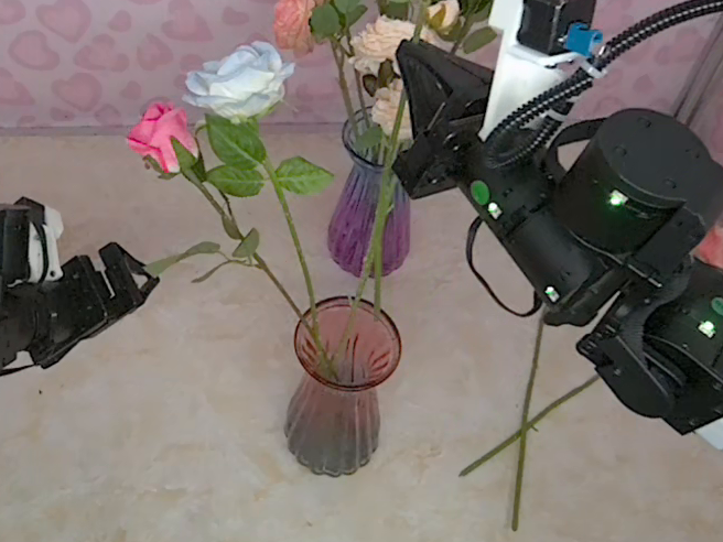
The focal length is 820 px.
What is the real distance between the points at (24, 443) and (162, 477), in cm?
16.4
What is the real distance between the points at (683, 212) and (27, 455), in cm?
75.0
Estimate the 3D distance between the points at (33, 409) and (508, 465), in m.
0.538
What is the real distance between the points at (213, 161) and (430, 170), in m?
0.234
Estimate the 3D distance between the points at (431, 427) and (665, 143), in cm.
59.9
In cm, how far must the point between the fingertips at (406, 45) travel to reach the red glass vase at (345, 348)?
35.5
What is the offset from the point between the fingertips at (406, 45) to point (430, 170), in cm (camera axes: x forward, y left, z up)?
-6.5, -0.2, -8.8
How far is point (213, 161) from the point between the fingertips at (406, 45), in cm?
19.8
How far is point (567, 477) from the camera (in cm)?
89.6
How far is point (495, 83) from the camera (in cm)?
47.5
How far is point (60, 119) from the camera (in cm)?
125.6
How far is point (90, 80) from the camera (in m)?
1.205
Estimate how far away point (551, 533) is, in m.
0.857
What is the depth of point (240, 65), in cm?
64.0
